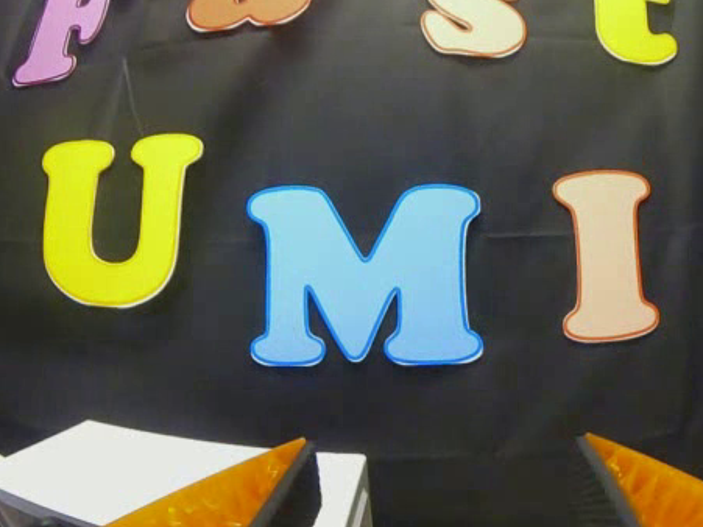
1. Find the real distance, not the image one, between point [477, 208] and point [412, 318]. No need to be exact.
The direct distance between point [477, 208] and point [412, 318] works out to 8 inches.
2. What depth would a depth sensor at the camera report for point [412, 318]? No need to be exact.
The camera sees point [412, 318] at a depth of 28 inches.
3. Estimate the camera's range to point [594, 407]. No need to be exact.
From the viewpoint of this photo, point [594, 407] is 27 inches away.
